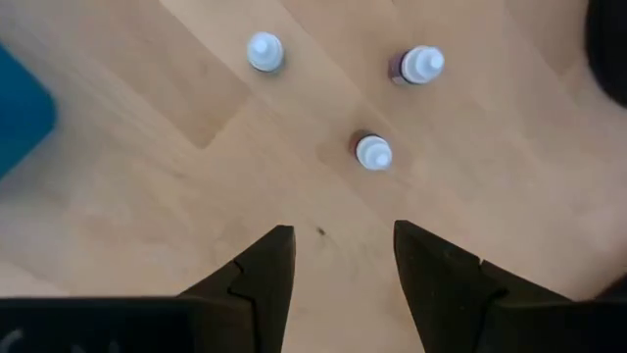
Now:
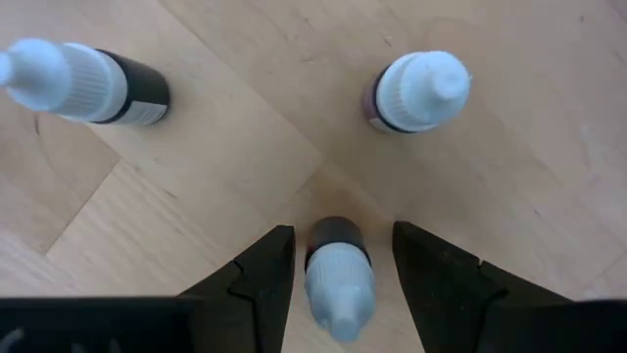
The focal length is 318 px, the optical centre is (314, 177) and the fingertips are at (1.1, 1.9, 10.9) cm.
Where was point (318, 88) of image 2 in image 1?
[365, 58]
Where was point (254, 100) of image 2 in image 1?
[330, 64]
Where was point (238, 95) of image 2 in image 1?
[321, 61]
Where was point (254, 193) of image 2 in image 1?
[326, 117]
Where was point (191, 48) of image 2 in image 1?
[297, 33]
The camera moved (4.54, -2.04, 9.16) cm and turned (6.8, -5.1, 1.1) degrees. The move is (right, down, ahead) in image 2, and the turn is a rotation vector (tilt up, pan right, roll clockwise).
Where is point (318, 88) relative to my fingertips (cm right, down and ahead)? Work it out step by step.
Same point in image 1: (365, 58)
Lens distortion: small
Without the rotation = (365, 58) rotated by (-6.8, 5.1, -1.1) degrees = (390, 97)
Disparity in x = 390 - 318 = 72 px
Pixels from centre = 390 - 314 = 76 px
Depth = (focal length * move right - pixels from centre * move ahead) / disparity = (318 * 4.54 - 76 * 9.16) / 72 = (1443.72 - 696.16) / 72 = 747.56 / 72 = 10.4 cm
Right of the camera = (x - centre x) * depth / focal length = (318 - 314) * 10.4 / 318 = 0.1 cm
Down from the camera = (y - centre y) * depth / focal length = (88 - 177) * 10.4 / 318 = -2.9 cm
From the fingertips = (right, down, depth) - fingertips = (0.1, -2.9, 10.4) - (1.1, 1.9, 10.9) = (-1.0, -4.8, -0.5) cm
Would the fingertips close on that exact spot? no
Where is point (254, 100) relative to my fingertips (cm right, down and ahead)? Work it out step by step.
Same point in image 1: (330, 64)
Lens distortion: small
Without the rotation = (330, 64) rotated by (-6.8, 5.1, -1.1) degrees = (356, 104)
Disparity in x = 356 - 254 = 102 px
Pixels from centre = 356 - 314 = 42 px
Depth = (focal length * move right - pixels from centre * move ahead) / disparity = (318 * 4.54 - 42 * 9.16) / 102 = (1443.72 - 384.72) / 102 = 1059 / 102 = 10.4 cm
Right of the camera = (x - centre x) * depth / focal length = (254 - 314) * 10.4 / 318 = -2.0 cm
Down from the camera = (y - centre y) * depth / focal length = (100 - 177) * 10.4 / 318 = -2.5 cm
From the fingertips = (right, down, depth) - fingertips = (-2.0, -2.5, 10.4) - (1.1, 1.9, 10.9) = (-3.1, -4.4, -0.5) cm
Would the fingertips close on that exact spot? no
